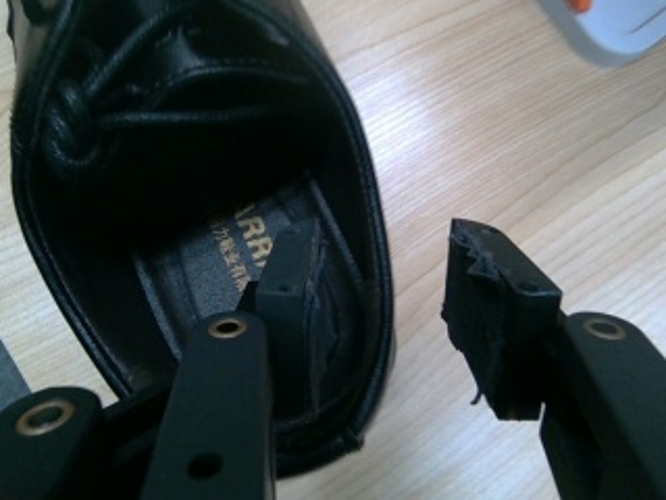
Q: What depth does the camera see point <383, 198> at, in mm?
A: 199 mm
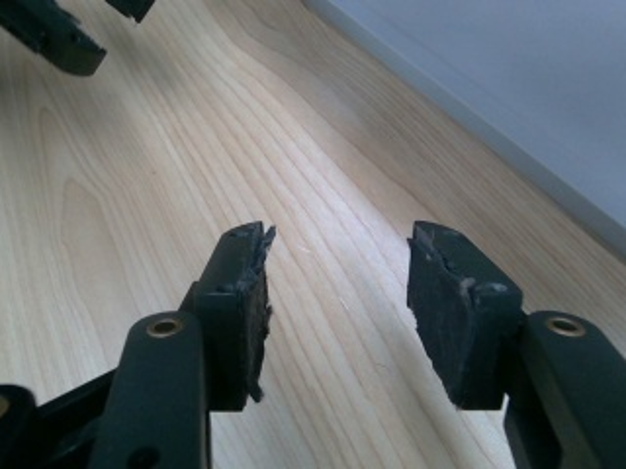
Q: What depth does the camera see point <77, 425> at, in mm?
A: 63 mm
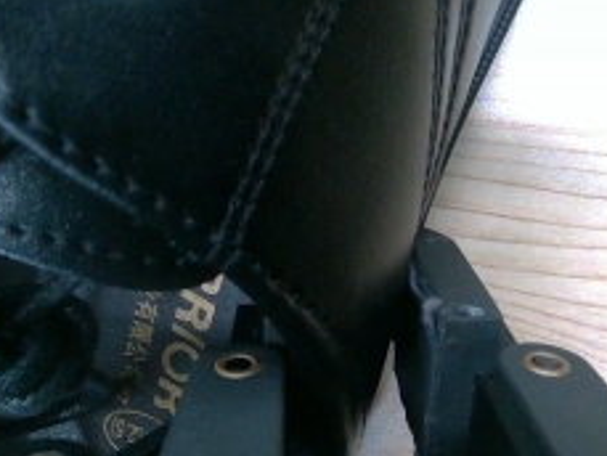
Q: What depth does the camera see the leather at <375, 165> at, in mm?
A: 68 mm
